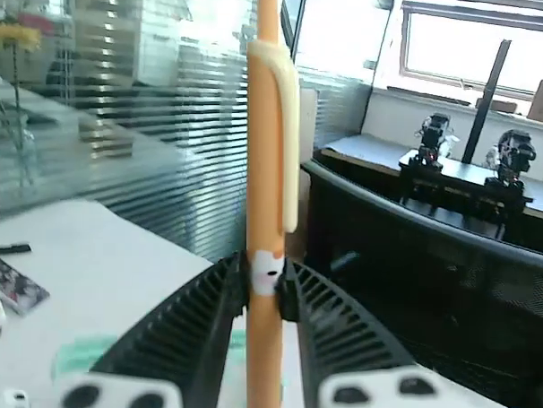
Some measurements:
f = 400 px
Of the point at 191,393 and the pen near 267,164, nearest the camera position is the point at 191,393.
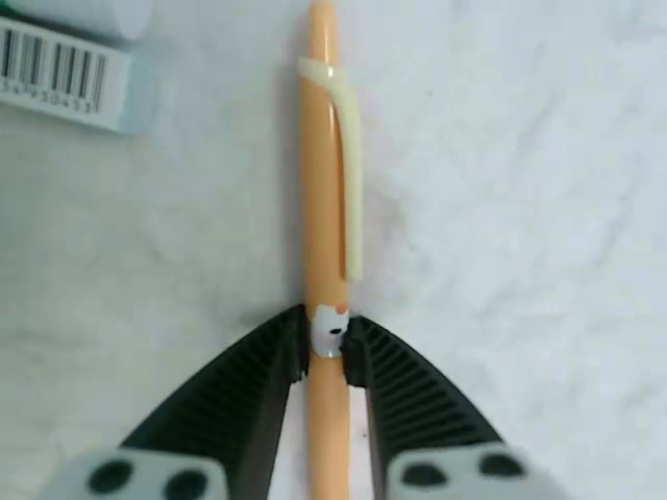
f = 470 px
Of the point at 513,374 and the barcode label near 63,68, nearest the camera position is the barcode label near 63,68.
